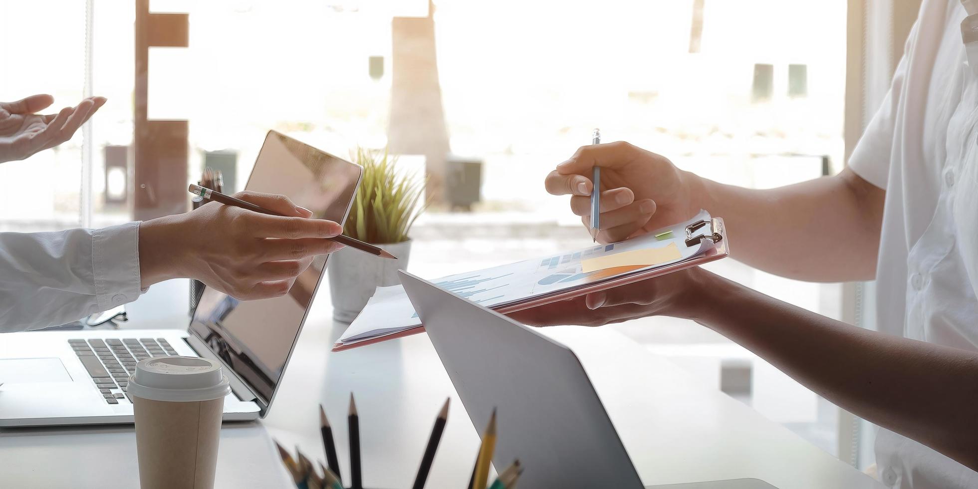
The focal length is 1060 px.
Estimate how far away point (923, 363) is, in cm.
76.5
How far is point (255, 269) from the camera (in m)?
0.88
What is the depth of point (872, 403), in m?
0.78
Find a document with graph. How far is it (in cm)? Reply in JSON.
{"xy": [548, 278], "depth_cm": 78.1}
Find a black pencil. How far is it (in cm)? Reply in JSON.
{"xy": [267, 211], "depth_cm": 86.7}
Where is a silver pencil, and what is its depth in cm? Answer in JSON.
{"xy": [596, 192], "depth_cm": 95.0}
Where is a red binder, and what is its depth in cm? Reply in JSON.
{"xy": [594, 288], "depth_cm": 71.0}
